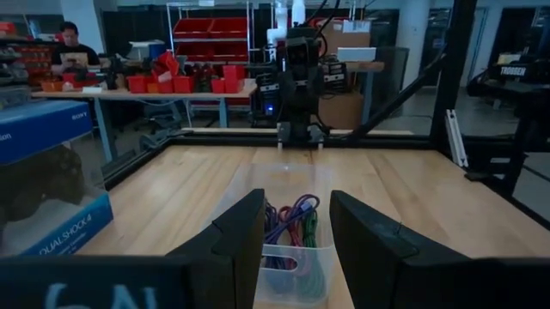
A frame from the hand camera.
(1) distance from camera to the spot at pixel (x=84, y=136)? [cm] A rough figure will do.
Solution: Approximately 38 centimeters.
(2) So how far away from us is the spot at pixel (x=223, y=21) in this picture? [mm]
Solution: The spot at pixel (x=223, y=21) sits about 3763 millimeters away.
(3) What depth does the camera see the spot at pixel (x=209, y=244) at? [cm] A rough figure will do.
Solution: Close to 6 centimeters.
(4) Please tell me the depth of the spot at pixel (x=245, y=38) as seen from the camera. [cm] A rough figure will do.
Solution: Roughly 367 centimeters.
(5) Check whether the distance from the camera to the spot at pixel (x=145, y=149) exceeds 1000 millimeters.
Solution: Nope.
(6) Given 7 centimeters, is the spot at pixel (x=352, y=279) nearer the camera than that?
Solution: Nope.
